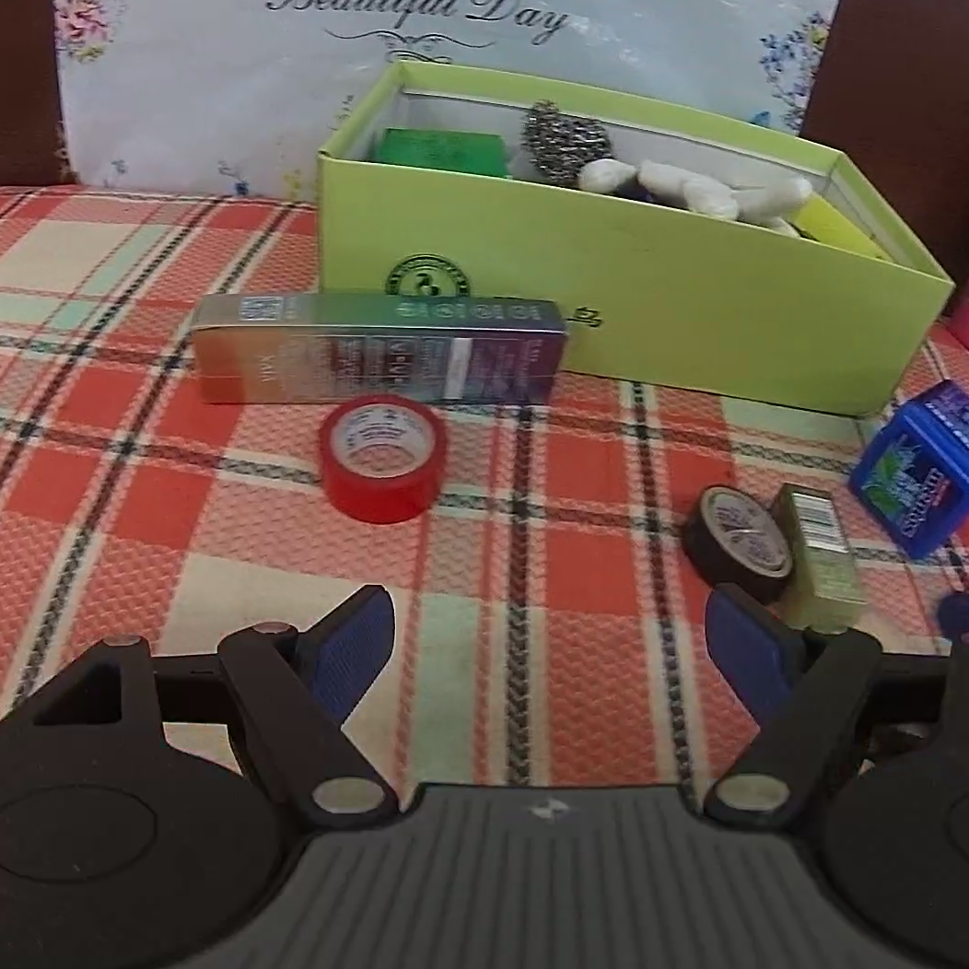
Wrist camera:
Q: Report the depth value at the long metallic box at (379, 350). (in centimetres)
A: 25.5 centimetres.
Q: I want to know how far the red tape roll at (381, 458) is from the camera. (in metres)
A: 0.231 metres.
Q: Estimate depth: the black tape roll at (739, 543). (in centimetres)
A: 23.4 centimetres.
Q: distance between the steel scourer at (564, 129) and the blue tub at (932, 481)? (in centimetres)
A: 24.7 centimetres.
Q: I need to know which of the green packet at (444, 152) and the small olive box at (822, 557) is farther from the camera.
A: The green packet.
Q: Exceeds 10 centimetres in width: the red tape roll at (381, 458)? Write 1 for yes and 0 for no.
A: 0
